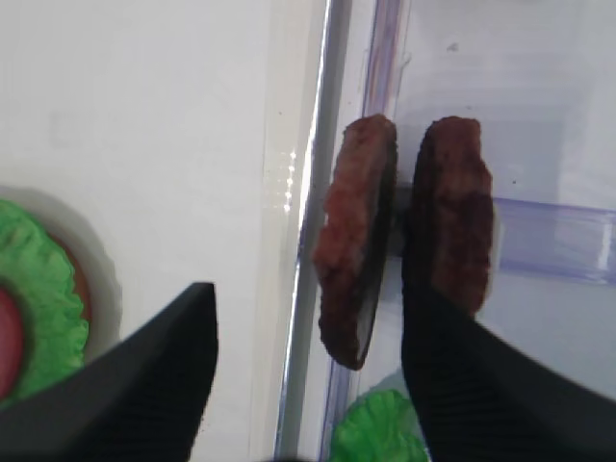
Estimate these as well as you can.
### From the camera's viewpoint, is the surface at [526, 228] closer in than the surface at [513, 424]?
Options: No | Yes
No

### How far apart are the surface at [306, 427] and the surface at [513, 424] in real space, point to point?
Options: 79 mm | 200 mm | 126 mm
200 mm

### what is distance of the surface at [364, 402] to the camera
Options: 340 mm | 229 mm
229 mm

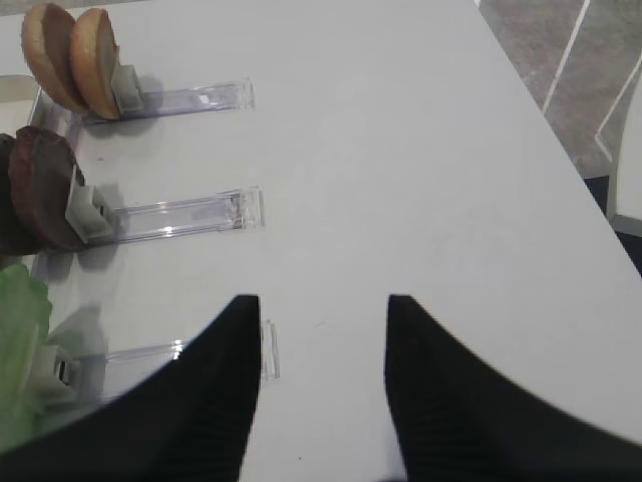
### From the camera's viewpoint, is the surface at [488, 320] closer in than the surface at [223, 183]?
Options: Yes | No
Yes

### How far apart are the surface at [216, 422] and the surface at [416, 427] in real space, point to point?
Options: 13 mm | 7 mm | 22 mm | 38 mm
38 mm

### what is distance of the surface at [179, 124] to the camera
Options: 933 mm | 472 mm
472 mm

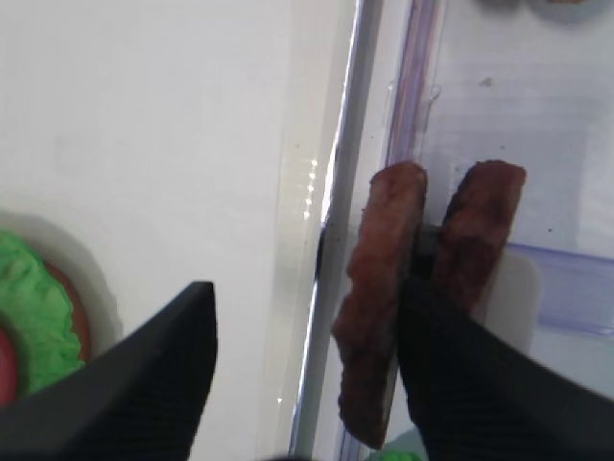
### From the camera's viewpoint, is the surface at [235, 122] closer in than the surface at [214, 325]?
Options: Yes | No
No

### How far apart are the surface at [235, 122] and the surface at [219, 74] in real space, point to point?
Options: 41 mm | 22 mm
22 mm

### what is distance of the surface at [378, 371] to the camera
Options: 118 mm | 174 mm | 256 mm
118 mm

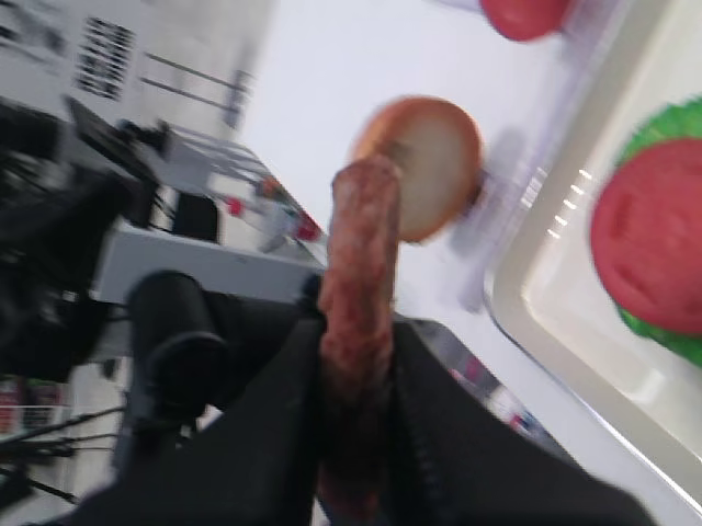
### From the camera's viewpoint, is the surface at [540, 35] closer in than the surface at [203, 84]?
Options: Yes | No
Yes

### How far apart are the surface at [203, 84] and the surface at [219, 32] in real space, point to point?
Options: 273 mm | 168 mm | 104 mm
273 mm

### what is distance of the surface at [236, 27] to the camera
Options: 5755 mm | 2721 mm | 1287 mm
2721 mm

